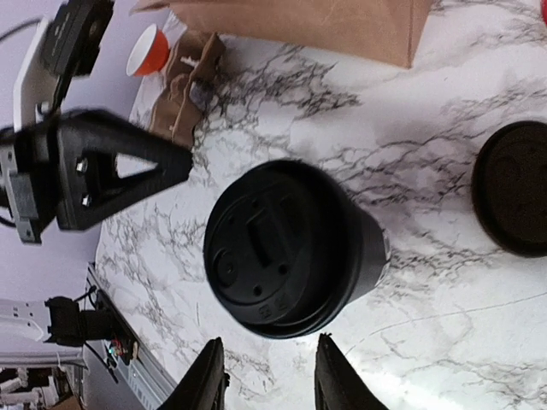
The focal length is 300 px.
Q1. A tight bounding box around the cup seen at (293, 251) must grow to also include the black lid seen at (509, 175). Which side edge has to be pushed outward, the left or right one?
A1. right

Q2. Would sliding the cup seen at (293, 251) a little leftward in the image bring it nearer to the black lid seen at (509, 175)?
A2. no

